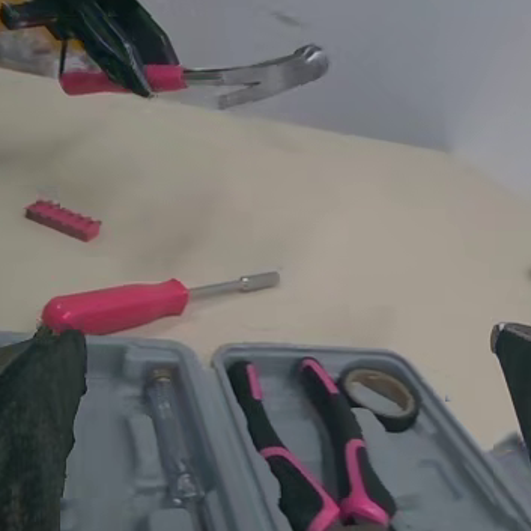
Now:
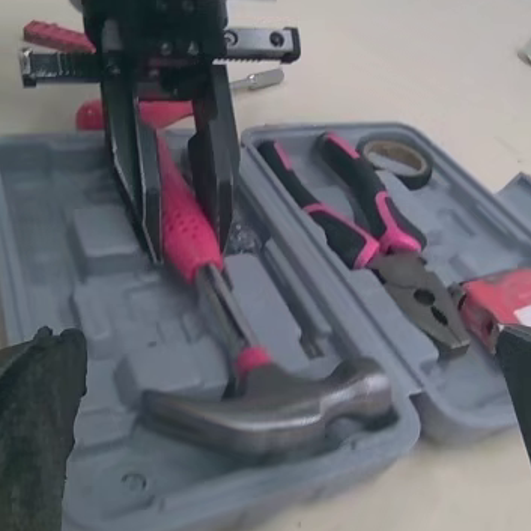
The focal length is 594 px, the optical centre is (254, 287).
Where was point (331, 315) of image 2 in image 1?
out of view
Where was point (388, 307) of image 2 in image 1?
out of view
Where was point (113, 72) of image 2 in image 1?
moved
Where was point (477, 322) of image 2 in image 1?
out of view
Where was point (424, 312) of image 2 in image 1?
out of view
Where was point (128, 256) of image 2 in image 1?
hidden
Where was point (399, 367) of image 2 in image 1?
out of view
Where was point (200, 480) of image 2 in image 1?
out of view
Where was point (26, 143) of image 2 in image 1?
out of view
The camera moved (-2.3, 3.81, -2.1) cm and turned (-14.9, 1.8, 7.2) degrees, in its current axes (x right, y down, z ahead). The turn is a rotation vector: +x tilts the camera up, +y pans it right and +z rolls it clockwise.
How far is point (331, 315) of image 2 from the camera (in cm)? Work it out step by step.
Match in image 1: out of view, so can't triangulate
Depth ≈ 21.8 cm
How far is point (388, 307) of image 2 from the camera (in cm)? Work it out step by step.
Match in image 1: out of view, so can't triangulate
Depth ≈ 22.9 cm
